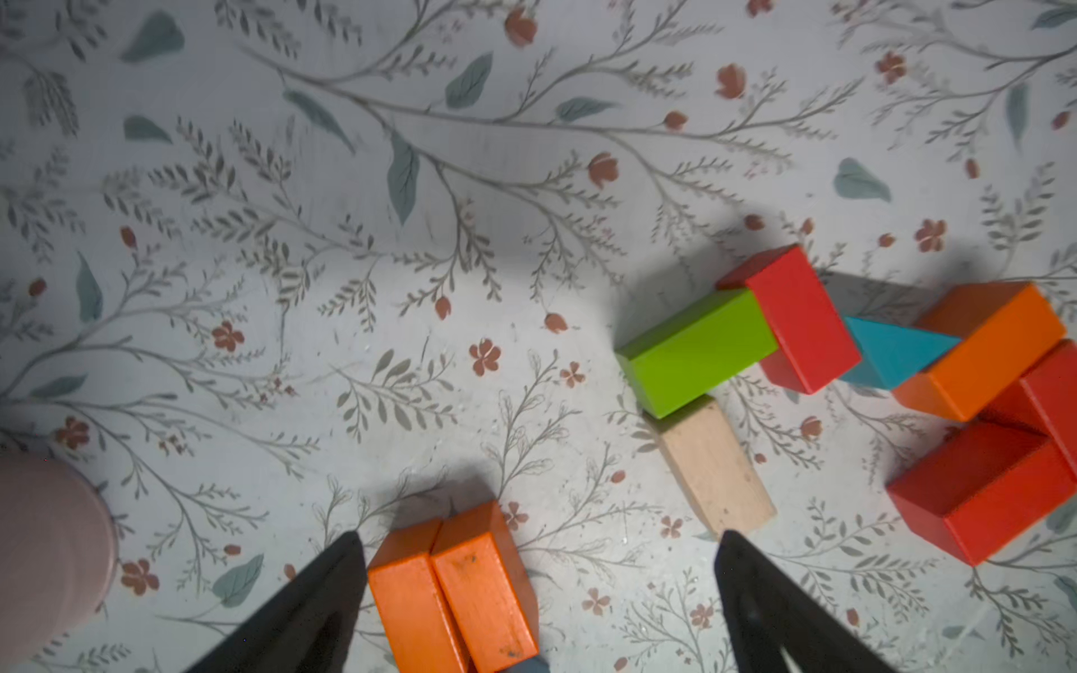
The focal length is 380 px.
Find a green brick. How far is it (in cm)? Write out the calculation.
Location: (716, 337)
Endpoints: (633, 387), (761, 312)
Size in the image = √((761 - 633)² + (387 - 312)²) = 148 px
Real size ≈ 6.3 cm
Distance = focal length × real size / size in the image = 380 × 6.3 / 148 = 16.2 cm
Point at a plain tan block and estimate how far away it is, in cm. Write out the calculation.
Location: (712, 468)
Endpoints: (680, 410), (746, 532)
Size in the image = √((746 - 680)² + (532 - 410)²) = 139 px
Real size ≈ 6.1 cm
Distance = focal length × real size / size in the image = 380 × 6.1 / 139 = 16.7 cm
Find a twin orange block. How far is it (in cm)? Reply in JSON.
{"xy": [446, 576], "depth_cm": 16.7}
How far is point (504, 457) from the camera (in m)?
0.19
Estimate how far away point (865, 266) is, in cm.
19.3
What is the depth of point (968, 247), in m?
0.19
